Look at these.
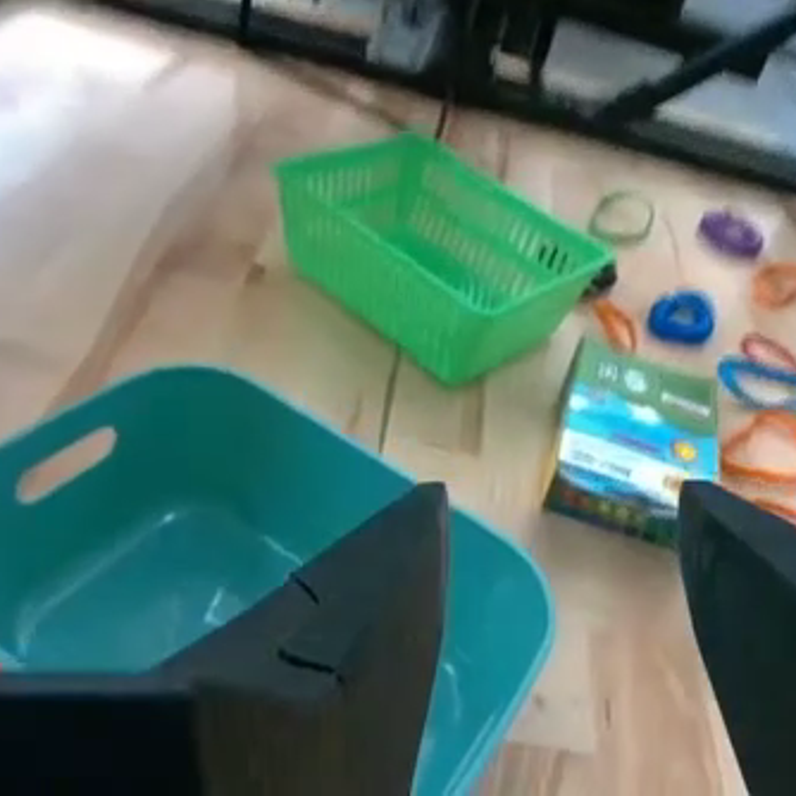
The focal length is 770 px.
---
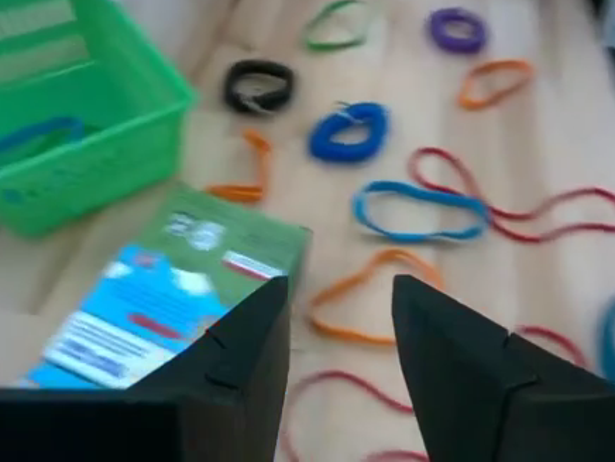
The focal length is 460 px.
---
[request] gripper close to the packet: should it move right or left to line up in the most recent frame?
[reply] left
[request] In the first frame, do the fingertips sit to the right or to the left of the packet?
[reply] left
